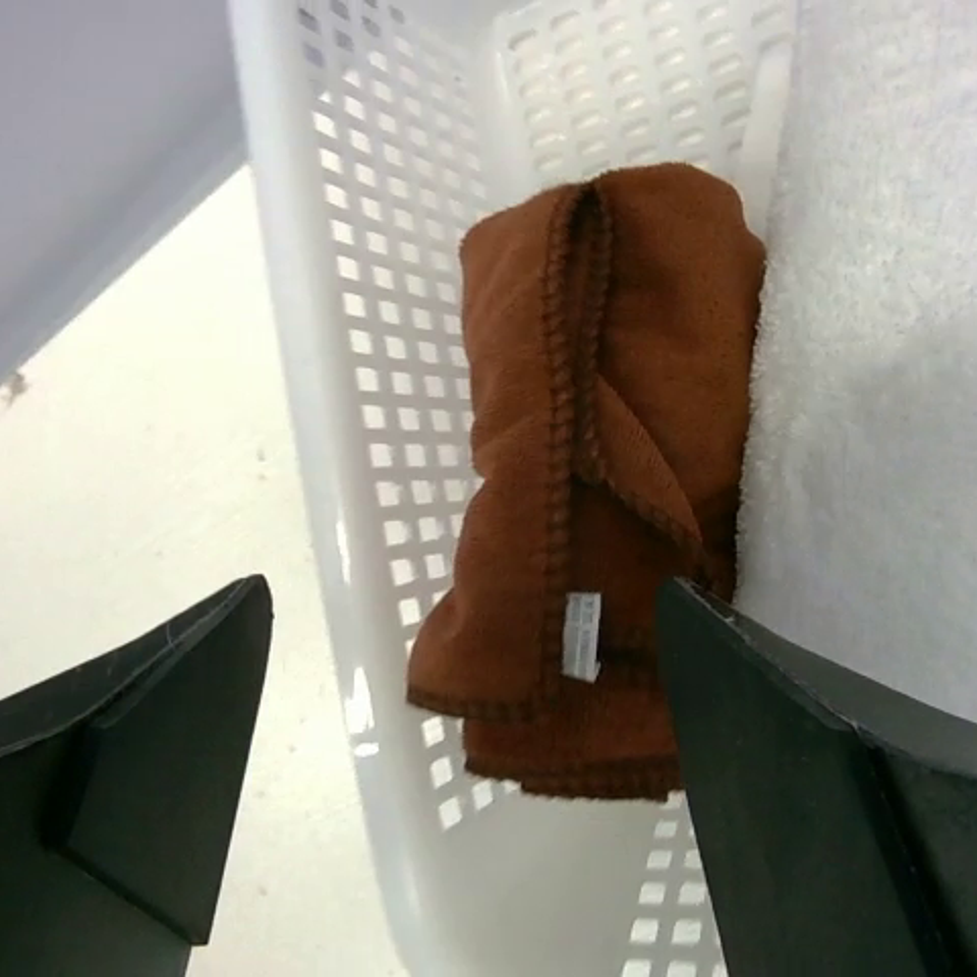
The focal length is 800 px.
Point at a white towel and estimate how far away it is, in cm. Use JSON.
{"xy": [925, 483], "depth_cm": 14.8}
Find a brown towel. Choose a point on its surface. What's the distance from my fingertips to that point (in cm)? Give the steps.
Where the fingertips would meet: at (460, 597), depth ≈ 14.9 cm
Brown towel: at (611, 290), depth ≈ 19.3 cm
Ahead = object depth - fingertip depth = 19.3 - 14.9 = 4.4 cm
Right of the fingertips ≈ 3.6 cm
Down from the fingertips ≈ -6.9 cm
Distance = √(ahead² + right² + down²) = √(4.4² + 3.6² + (-6.9)²) = 8.9 cm
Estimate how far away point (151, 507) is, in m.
0.361
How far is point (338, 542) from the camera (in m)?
0.194
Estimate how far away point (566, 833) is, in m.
0.221
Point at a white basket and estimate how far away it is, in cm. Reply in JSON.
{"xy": [404, 117], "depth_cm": 23.6}
